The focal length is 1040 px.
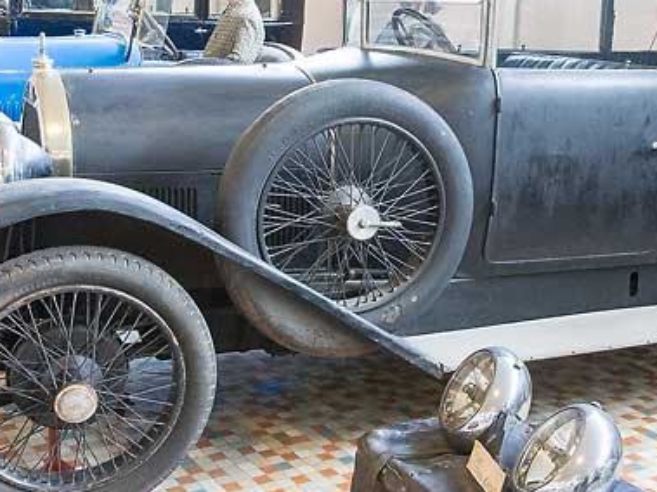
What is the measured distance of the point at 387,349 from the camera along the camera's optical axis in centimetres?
274

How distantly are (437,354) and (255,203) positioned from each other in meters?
0.66

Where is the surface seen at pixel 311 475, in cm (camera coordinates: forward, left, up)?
(279, 4, -60)

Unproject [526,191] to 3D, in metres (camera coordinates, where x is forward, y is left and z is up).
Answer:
(3.06, -0.58, 0.16)

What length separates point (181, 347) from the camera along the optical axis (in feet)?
8.29

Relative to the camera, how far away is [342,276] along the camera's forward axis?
2.90 m

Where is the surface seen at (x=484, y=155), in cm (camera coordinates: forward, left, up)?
(300, -45, 26)

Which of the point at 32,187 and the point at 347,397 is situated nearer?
the point at 32,187

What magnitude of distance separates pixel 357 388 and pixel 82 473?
111cm

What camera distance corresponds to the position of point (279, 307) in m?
2.70

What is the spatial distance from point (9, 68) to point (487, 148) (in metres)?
3.11

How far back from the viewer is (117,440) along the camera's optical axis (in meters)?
2.69

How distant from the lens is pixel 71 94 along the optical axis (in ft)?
9.35

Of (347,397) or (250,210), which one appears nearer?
(250,210)

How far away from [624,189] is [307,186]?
1.04 metres

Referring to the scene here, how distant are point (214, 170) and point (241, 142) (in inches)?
12.2

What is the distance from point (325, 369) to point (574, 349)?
930mm

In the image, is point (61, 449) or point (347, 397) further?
point (347, 397)

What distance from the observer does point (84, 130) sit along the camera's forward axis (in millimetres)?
2829

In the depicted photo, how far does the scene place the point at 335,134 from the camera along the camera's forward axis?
2.75 m

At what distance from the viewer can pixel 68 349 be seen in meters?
2.51
